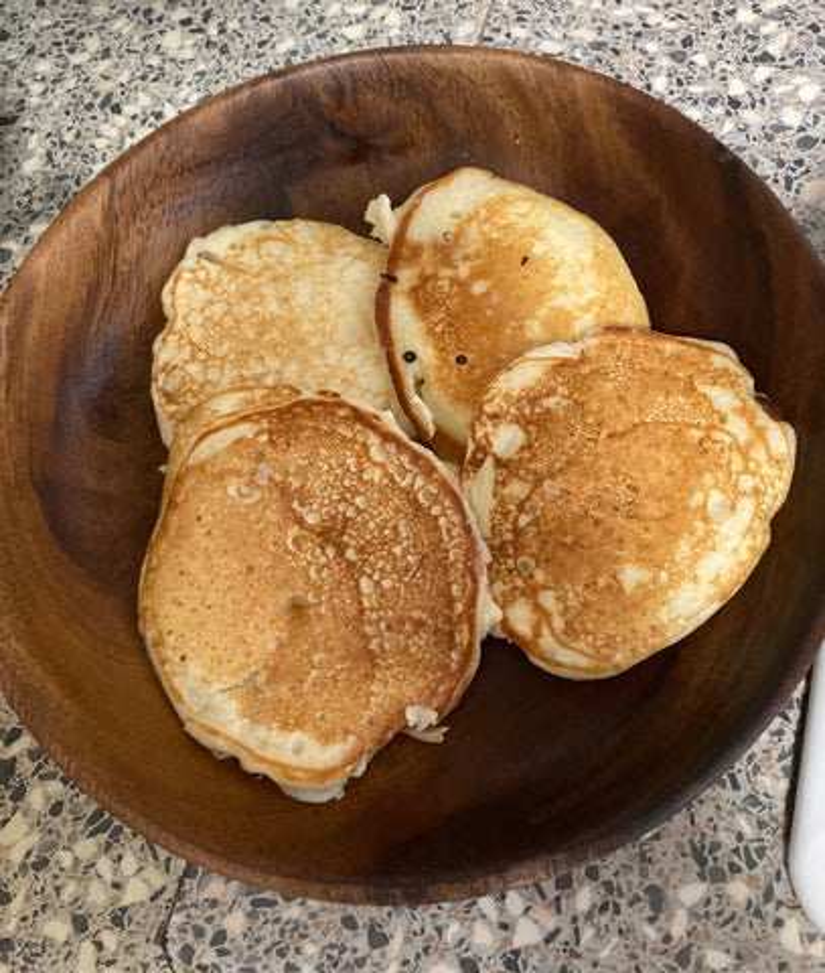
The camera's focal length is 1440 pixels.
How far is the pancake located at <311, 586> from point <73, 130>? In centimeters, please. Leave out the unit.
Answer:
20.7
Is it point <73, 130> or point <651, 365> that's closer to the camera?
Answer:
point <651, 365>
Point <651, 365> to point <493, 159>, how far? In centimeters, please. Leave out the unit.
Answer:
8.7
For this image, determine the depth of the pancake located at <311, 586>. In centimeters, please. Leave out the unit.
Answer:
39.6
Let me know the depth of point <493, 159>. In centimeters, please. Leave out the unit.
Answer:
44.4
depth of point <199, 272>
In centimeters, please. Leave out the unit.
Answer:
42.6
